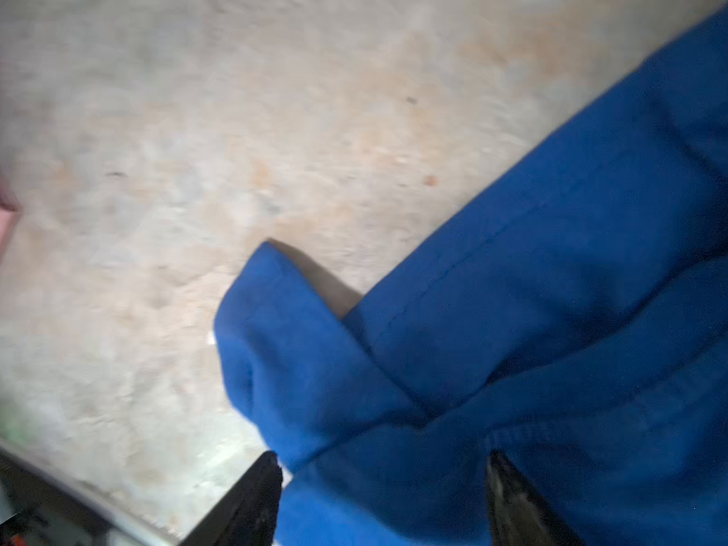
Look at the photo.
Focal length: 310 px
Q1. Range to the blue cloth at (568, 331) (centimeters)? Number only.
A1. 10.0

Q2. How far does point (40, 17) lie from the point of view of this shot (centimeters)? Number only.
A2. 15.9

Q3. How far does point (301, 133) lie from the point of view of this shot (centimeters)? Number only.
A3. 12.4

Q4. From where this photo was taken, how far away is point (391, 268) (centimeters)? Number only.
A4. 11.9

Q5. What depth does the camera see point (424, 322) at (centimeters)? Number only.
A5. 11.6

Q6. distance camera point (277, 309)
Give it in centimeters. Number only.
A6. 13.4

Q7. the depth at point (173, 247) (centimeters)? Number only.
A7. 15.4

